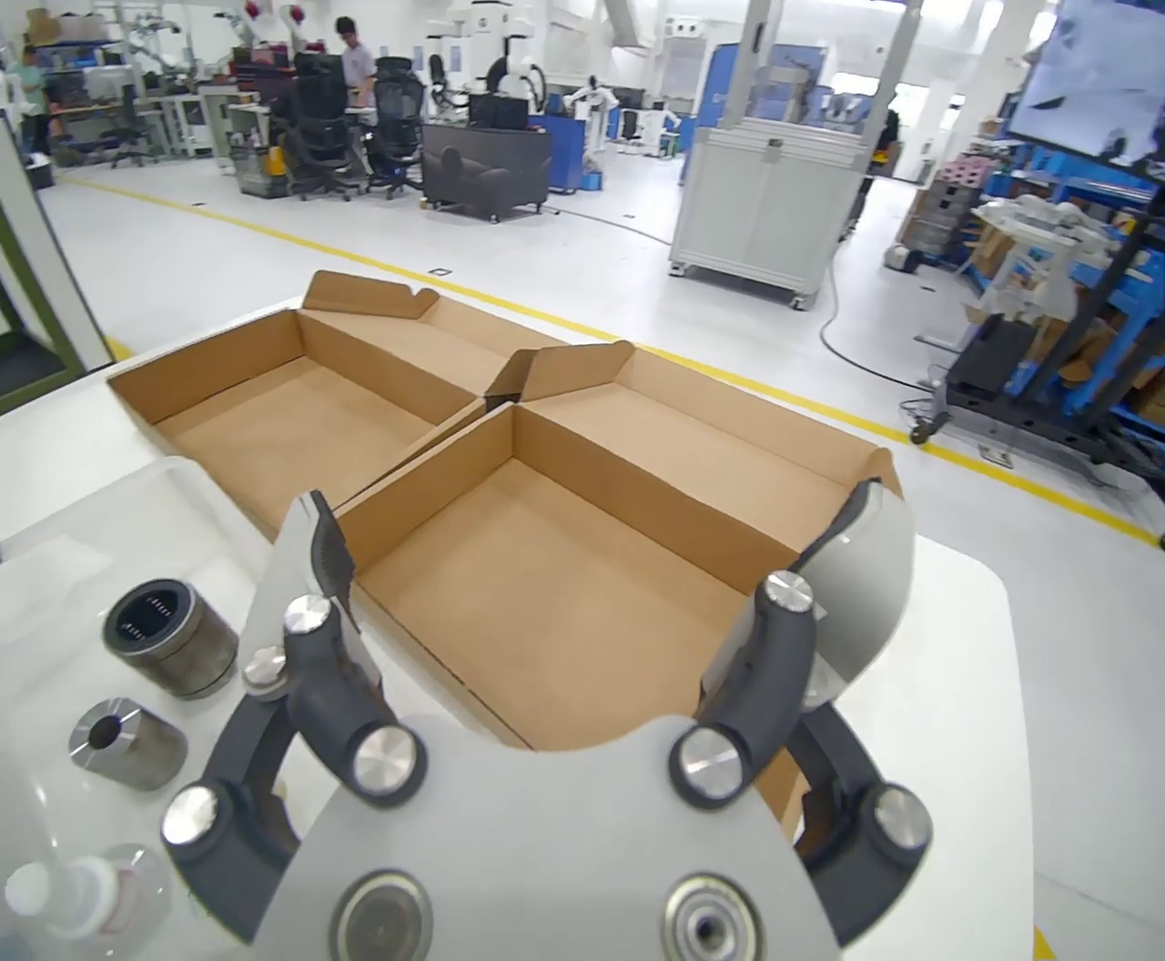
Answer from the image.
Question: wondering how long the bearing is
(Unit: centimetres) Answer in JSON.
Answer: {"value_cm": 8.1}

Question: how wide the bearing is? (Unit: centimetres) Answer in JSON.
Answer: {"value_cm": 5.2}

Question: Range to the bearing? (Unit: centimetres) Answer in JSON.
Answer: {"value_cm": 23.4}

